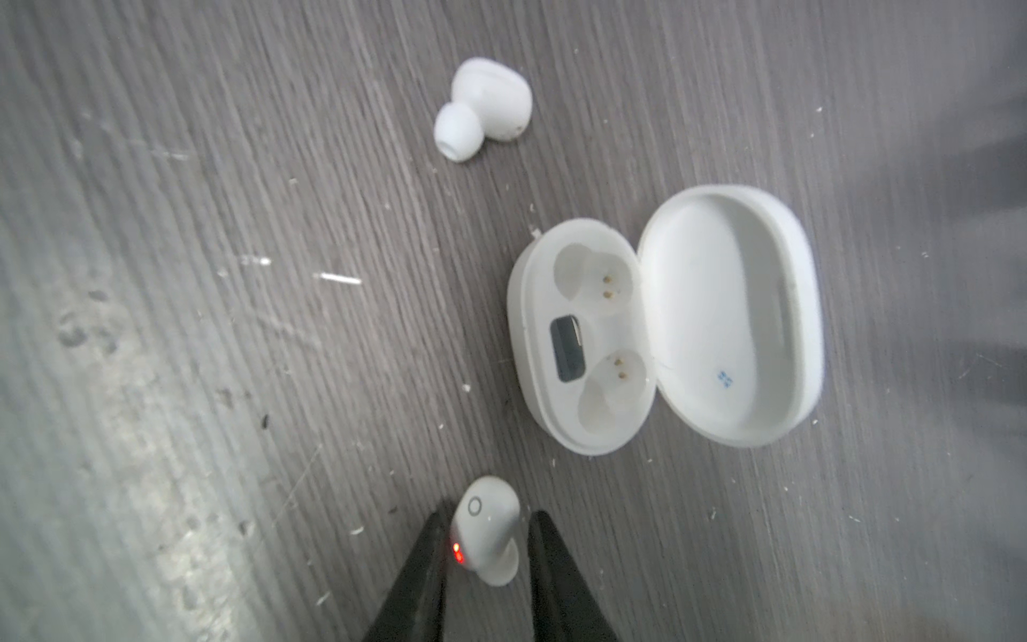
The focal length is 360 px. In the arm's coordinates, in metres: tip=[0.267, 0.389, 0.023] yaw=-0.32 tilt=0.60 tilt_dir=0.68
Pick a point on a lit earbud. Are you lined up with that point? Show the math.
Lit earbud: pixel (487, 528)
Where the gripper would land if lowered straight down: (482, 525)
Offset right in the picture ~ 0.002 m
Offset up in the picture ~ -0.002 m
Picture right, in the arm's axes = (cos(yaw), sin(yaw)) = (cos(-0.32), sin(-0.32)) = (0.949, -0.315)
Picture up, in the arm's axes = (-sin(yaw), cos(yaw)) = (0.315, 0.949)
Move = offset right * picture right + offset up * picture up = 0.002 * (0.949, -0.315) + (-0.002) * (0.315, 0.949) = (0.001, -0.003) m
Goal = tip + move = (0.267, 0.389) + (0.001, -0.003) = (0.268, 0.386) m
Distance to move = sqrt(0.001**2 + (-0.003)**2) = 0.003 m
Lined up (within 0.02 m)? 0.003 < 0.02, so yes
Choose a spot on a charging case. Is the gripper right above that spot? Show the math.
Charging case: pixel (665, 320)
Where the gripper would land if lowered straight down: (482, 525)
Offset right in the picture ~ 0.047 m
Offset up in the picture ~ 0.051 m
Picture right, in the arm's axes = (cos(yaw), sin(yaw)) = (cos(-0.32), sin(-0.32)) = (0.949, -0.315)
Picture up, in the arm's axes = (-sin(yaw), cos(yaw)) = (0.315, 0.949)
Move = offset right * picture right + offset up * picture up = 0.047 * (0.949, -0.315) + 0.051 * (0.315, 0.949) = (0.061, 0.034) m
Goal = tip + move = (0.267, 0.389) + (0.061, 0.034) = (0.328, 0.423) m
Distance to move = sqrt(0.061**2 + 0.034**2) = 0.070 m
Lined up (within 0.02 m)? 0.070 >= 0.02, so no
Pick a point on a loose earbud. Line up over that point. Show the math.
Loose earbud: pixel (484, 108)
Where the gripper would land if lowered straight down: (482, 525)
Offset right in the picture ~ -0.002 m
Offset up in the picture ~ 0.102 m
Picture right, in the arm's axes = (cos(yaw), sin(yaw)) = (cos(-0.32), sin(-0.32)) = (0.949, -0.315)
Picture up, in the arm's axes = (-sin(yaw), cos(yaw)) = (0.315, 0.949)
Move = offset right * picture right + offset up * picture up = -0.002 * (0.949, -0.315) + 0.102 * (0.315, 0.949) = (0.030, 0.097) m
Goal = tip + move = (0.267, 0.389) + (0.030, 0.097) = (0.297, 0.486) m
Distance to move = sqrt(0.030**2 + 0.097**2) = 0.102 m
Lined up already (within 0.02 m)? 0.102 >= 0.02, so no
